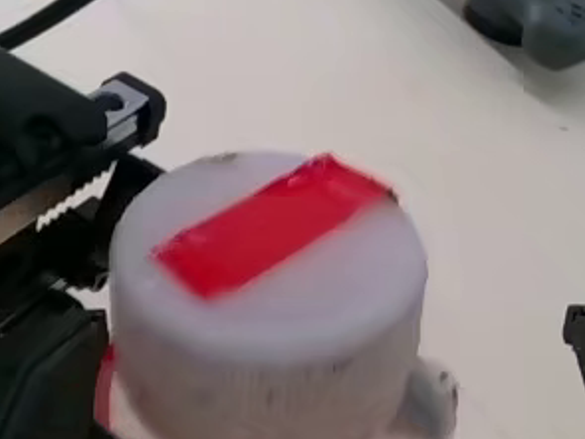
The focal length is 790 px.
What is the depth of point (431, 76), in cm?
54.2
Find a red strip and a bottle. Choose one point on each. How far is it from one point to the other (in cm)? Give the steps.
Red strip: at (272, 225), depth ≈ 10.1 cm
Bottle: at (266, 378), depth ≈ 9.9 cm
Offset across the image ≈ 1.9 cm
Depth offset = 10.1 − 9.9 = 0.2 cm
Distance = √(offset across the image² + depth offset²) = √(1.9² + 0.2²) = 1.9 cm
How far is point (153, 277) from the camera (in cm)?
10.6
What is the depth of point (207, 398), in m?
0.102
